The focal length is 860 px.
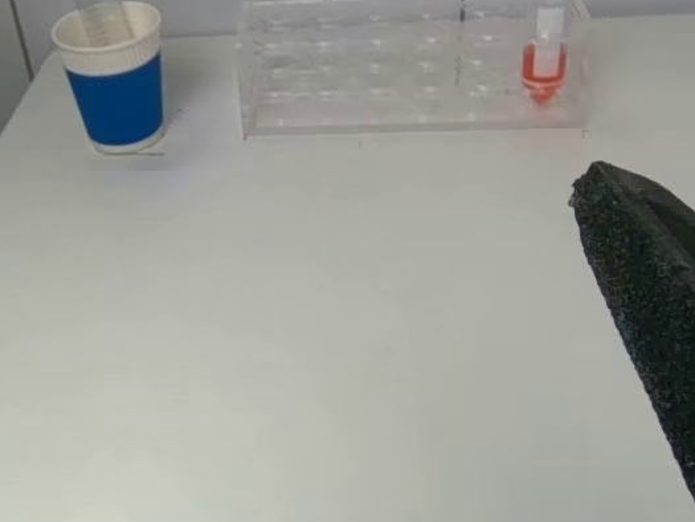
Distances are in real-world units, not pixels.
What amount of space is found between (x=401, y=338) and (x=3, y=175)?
0.325m

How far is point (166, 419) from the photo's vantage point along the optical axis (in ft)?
1.405

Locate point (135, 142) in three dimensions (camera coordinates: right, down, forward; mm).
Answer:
(-157, -88, 615)

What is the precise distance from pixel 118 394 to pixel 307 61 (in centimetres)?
28.8

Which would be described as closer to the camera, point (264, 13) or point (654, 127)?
point (654, 127)

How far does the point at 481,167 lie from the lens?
59.1 centimetres

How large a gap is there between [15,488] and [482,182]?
1.130 ft

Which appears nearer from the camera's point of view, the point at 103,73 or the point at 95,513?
the point at 95,513

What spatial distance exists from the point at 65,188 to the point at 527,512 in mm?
370

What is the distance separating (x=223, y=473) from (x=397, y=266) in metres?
0.172

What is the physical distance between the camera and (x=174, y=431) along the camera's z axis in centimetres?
42.3

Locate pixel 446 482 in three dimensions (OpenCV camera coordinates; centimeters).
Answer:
(4.2, 9.9, 40.4)

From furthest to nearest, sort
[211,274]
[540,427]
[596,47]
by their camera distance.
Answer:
[596,47]
[211,274]
[540,427]

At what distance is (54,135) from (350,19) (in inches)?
10.49

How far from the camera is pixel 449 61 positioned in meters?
0.637

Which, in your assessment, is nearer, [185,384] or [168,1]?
[185,384]

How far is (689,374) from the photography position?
0.105 m

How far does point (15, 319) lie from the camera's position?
481 millimetres

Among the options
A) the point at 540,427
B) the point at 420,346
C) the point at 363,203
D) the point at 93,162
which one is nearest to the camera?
the point at 540,427

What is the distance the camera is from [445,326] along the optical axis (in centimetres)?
47.8

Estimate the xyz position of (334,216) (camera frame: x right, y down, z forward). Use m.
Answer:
(-0.010, -0.029, 0.553)

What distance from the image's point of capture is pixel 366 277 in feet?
1.668

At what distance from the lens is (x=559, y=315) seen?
48.6 cm
